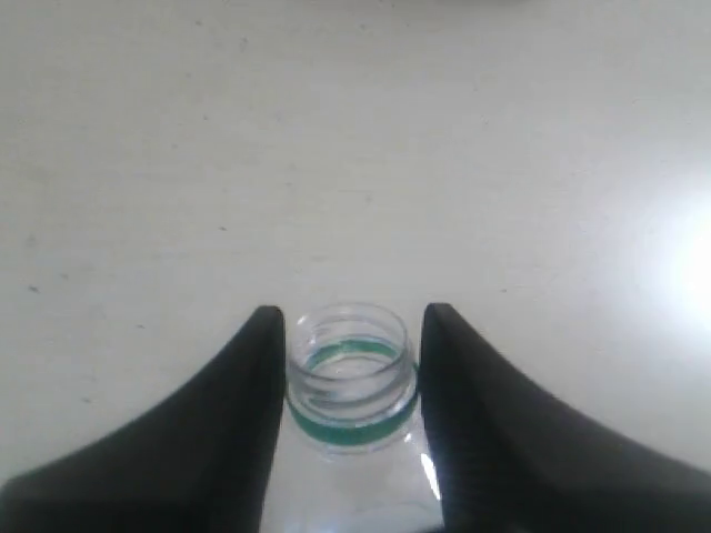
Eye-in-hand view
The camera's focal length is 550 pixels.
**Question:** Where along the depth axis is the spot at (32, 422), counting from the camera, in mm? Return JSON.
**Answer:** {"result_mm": 174}

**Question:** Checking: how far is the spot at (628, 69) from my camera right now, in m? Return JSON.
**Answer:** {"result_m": 0.296}

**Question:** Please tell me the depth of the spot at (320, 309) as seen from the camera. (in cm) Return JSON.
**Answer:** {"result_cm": 22.0}

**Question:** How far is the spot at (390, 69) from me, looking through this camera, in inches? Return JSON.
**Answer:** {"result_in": 8.9}

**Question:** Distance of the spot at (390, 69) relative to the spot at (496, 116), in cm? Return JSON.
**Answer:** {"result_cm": 6.0}

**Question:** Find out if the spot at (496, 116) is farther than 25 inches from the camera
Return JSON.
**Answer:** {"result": false}

